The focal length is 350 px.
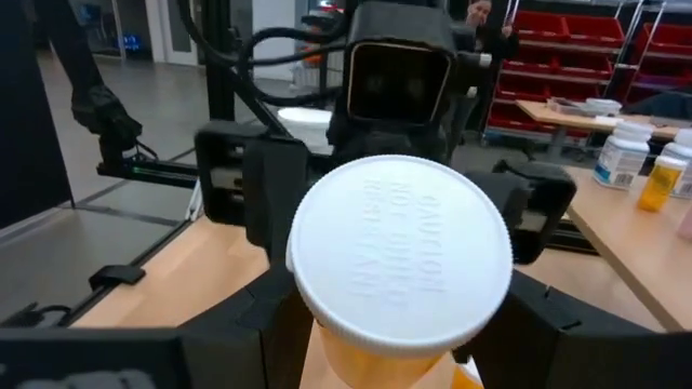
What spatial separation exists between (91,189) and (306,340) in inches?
119.62

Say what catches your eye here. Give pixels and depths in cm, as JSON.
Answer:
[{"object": "white cap", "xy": [400, 254], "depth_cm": 6.6}]

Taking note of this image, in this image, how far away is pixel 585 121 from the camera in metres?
2.20

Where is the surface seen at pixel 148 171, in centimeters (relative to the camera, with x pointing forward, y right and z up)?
(71.7, -41.0, 5.2)

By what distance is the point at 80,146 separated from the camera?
307.8 centimetres

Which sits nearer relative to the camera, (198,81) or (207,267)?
(207,267)

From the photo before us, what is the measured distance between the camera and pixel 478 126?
421.5 centimetres

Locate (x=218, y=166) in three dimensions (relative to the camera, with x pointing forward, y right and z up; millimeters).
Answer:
(170, -63, 14)

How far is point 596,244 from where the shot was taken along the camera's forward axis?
1.107 ft

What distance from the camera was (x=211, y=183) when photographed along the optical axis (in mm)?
175

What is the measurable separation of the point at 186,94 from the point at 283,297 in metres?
5.17

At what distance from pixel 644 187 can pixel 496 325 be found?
0.46 meters

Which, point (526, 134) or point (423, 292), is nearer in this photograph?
point (423, 292)

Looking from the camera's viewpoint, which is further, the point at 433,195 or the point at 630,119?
the point at 630,119

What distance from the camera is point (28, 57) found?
1822mm

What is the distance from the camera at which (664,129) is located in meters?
2.16

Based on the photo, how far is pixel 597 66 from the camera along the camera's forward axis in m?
3.58
